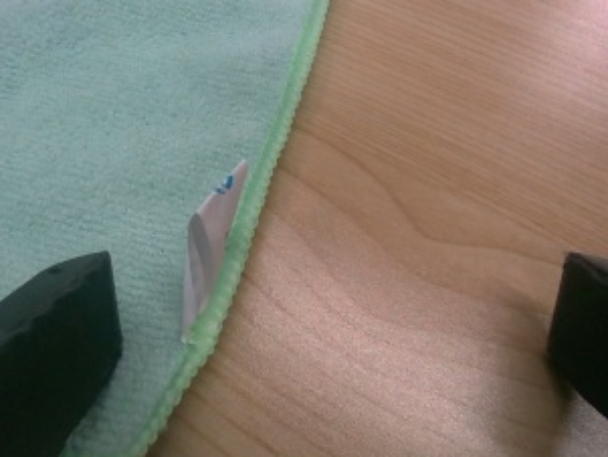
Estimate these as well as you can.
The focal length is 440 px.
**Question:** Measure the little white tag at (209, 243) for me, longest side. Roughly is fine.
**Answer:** about 0.03 m

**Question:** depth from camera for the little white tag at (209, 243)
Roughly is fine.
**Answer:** about 0.09 m

